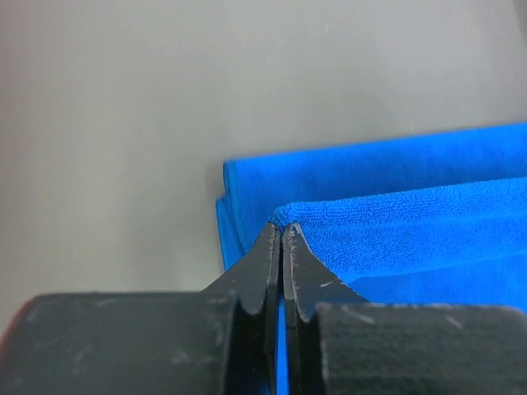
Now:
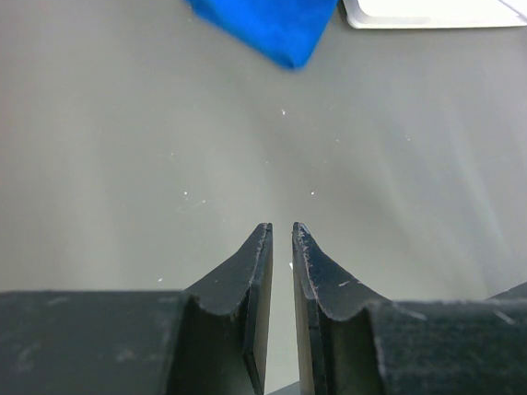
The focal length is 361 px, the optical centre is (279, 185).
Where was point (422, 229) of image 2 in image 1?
out of view
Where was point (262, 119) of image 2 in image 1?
hidden
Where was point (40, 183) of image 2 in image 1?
hidden
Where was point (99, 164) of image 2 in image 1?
[185, 267]
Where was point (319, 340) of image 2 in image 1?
on the gripper
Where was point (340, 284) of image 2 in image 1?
on the gripper
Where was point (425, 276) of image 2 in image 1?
out of view
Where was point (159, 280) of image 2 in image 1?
out of view
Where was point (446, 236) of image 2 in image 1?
out of view
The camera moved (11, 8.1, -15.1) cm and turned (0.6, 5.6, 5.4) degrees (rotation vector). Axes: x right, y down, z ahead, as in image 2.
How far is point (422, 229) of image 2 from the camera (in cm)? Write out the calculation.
Match in image 1: out of view, so can't triangulate
Depth ≈ 47.6 cm
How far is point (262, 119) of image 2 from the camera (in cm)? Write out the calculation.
Match in image 1: hidden, so can't triangulate
Depth ≈ 43.5 cm
